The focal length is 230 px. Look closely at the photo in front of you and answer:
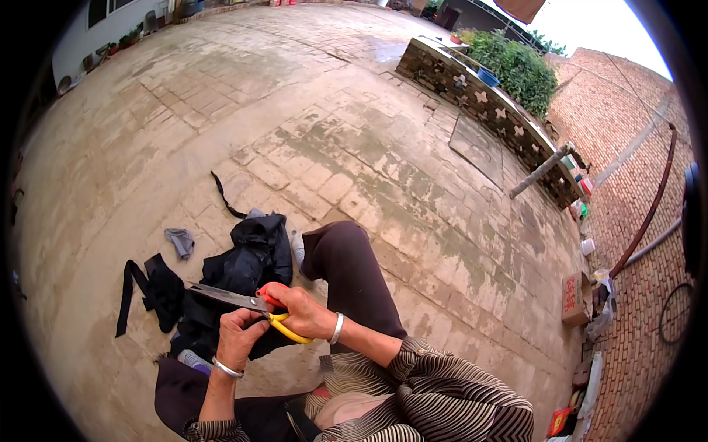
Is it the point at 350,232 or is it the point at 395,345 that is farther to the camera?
the point at 350,232

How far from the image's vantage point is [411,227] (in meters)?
1.161

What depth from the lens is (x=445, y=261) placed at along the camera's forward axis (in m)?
1.125

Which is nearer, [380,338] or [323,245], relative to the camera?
[380,338]

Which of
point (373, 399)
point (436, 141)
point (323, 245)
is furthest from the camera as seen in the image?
point (436, 141)

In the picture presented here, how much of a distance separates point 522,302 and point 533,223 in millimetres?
866

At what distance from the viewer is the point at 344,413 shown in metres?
0.277

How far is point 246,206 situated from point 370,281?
72.1cm

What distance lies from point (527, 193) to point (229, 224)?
8.198ft

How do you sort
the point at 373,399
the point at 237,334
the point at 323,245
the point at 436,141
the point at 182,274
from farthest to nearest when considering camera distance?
the point at 436,141, the point at 182,274, the point at 323,245, the point at 373,399, the point at 237,334

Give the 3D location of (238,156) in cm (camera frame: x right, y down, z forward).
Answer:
(-60.7, -34.1, 103.5)

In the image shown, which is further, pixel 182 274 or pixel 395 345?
pixel 182 274

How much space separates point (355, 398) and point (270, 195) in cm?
89.5

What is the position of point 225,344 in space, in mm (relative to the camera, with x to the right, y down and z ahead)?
(-193, 182, 262)

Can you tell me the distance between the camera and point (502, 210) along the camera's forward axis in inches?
59.65

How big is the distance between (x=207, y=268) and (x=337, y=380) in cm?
65.0

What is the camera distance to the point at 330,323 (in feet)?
1.013

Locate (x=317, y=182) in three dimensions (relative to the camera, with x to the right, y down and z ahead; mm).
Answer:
(-189, -199, 1107)

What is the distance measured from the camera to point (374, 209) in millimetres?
1136

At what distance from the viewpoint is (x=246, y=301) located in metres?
0.257

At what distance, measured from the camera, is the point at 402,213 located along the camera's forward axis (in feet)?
3.909

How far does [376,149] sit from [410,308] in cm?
94.3

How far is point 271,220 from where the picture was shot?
2.751 feet
